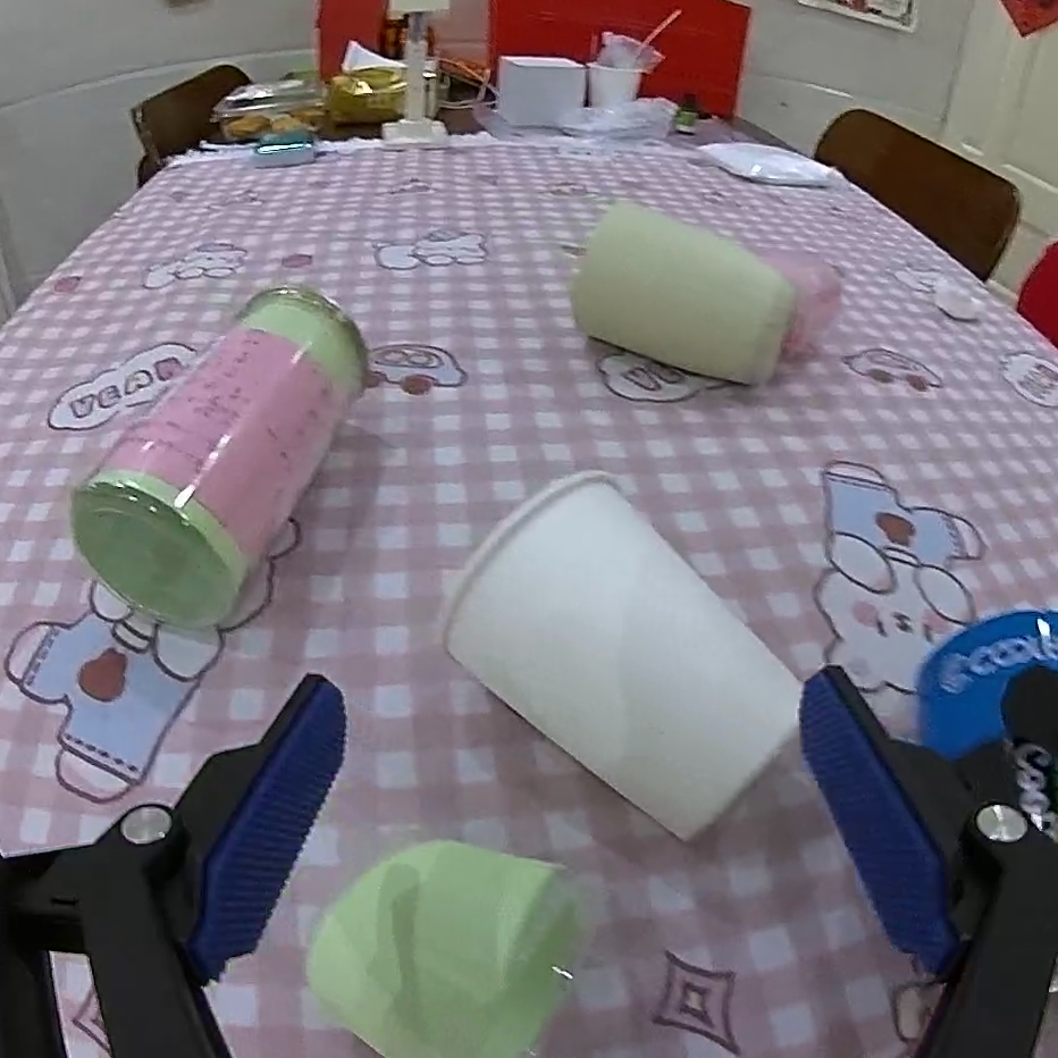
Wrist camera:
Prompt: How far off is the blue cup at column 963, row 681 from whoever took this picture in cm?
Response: Roughly 17.2 centimeters.

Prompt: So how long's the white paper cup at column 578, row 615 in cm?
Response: Approximately 8.7 centimeters.

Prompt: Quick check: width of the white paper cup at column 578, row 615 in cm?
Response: Best guess: 5.8 centimeters.

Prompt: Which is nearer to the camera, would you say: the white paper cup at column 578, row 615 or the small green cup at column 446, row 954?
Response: Should be the small green cup.

